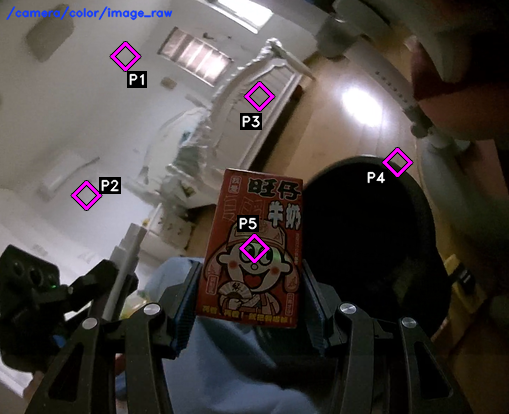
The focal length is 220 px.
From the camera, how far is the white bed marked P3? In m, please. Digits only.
1.85
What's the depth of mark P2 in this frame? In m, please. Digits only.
2.39
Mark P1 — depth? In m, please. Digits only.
2.60
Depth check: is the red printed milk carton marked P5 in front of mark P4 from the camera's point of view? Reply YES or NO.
YES
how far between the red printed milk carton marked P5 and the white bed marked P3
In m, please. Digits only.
2.02
